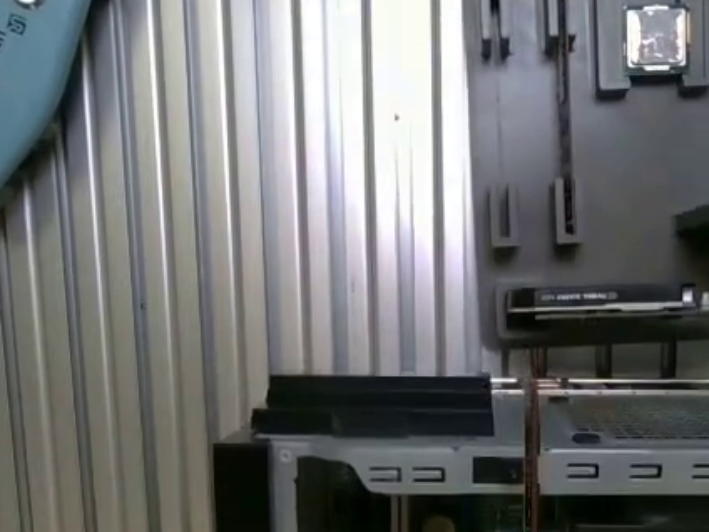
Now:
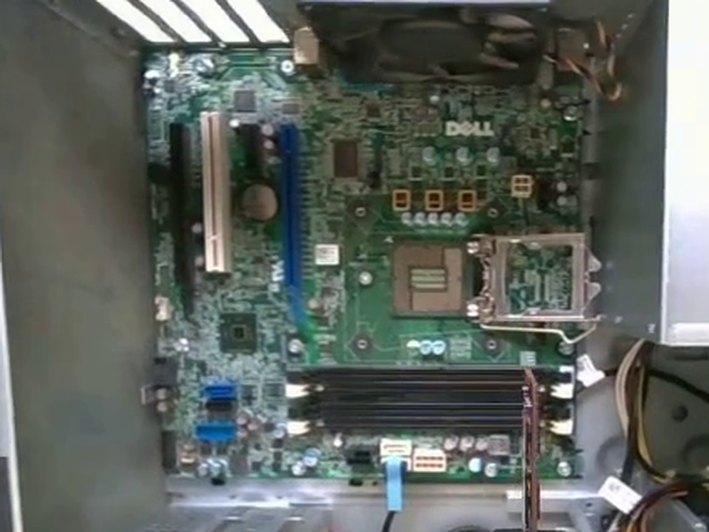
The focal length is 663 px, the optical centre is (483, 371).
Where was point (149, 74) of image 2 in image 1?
hidden
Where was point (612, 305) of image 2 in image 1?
out of view
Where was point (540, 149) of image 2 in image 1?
hidden
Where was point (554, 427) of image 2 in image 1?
out of view
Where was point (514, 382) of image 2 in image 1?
out of view
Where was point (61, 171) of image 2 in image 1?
out of view
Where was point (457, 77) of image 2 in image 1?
hidden
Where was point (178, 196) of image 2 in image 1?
[361, 523]
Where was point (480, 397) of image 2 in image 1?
out of view
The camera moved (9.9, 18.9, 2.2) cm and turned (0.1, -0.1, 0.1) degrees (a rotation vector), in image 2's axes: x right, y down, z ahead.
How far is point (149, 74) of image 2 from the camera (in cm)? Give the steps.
Match in image 1: hidden, so can't triangulate
Estimated depth ~ 36.4 cm
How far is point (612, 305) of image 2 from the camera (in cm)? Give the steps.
Match in image 1: out of view, so can't triangulate
Estimated depth ~ 32.6 cm
